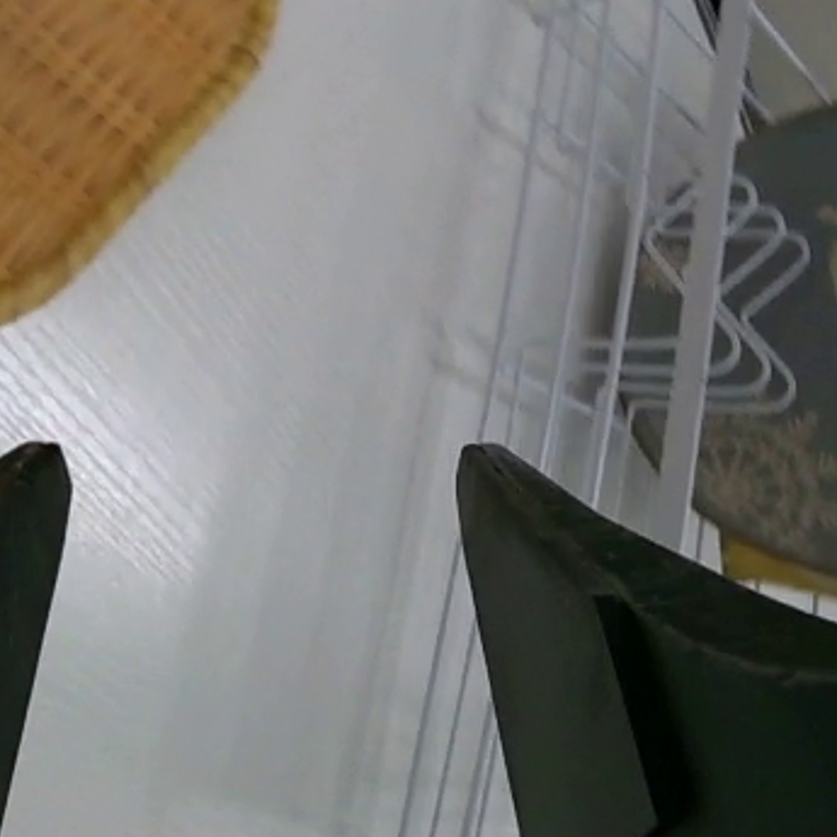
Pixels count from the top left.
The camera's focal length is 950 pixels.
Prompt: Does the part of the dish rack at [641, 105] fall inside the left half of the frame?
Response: no

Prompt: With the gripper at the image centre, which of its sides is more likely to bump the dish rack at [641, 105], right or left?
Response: right

